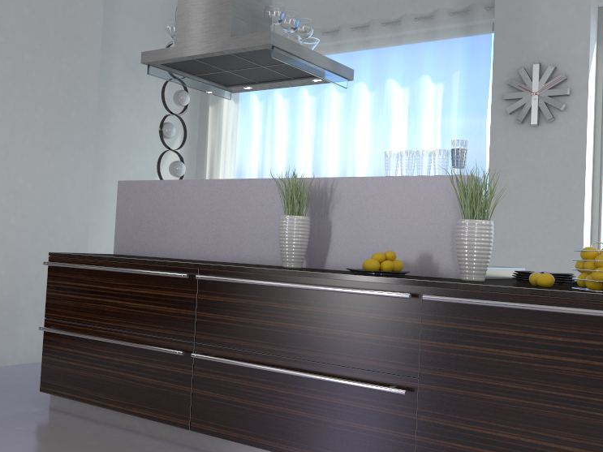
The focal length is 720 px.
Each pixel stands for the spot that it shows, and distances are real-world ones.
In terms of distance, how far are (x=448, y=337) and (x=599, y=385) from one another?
52 cm

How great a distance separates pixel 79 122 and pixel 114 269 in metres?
2.38

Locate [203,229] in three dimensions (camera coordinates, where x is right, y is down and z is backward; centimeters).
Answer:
(-54, 2, -392)

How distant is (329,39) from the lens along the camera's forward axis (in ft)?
23.2

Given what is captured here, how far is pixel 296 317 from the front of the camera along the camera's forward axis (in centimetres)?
300

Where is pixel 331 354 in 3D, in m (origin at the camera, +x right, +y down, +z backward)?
(0.12, 0.51, -2.90)

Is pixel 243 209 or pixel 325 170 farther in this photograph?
pixel 325 170

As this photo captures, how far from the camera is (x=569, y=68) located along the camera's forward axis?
573 cm

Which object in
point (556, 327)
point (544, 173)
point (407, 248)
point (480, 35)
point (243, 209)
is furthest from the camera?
point (480, 35)

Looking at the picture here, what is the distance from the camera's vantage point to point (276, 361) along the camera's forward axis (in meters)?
3.04

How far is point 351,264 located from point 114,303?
3.98 feet

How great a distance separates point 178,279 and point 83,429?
2.99ft

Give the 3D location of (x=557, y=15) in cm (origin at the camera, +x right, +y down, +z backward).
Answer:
(203, -167, -579)

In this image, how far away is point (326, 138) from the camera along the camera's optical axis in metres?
7.02

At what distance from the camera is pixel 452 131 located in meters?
6.33

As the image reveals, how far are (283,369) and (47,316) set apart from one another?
5.26 ft

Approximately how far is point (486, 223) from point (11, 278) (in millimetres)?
3558

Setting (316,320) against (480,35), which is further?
(480,35)

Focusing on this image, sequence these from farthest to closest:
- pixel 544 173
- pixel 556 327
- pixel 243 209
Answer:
pixel 544 173
pixel 243 209
pixel 556 327

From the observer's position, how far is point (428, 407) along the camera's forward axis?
267cm

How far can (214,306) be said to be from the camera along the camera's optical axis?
3.24m

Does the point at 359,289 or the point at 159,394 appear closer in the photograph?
the point at 359,289

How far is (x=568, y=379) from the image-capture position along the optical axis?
95.1 inches
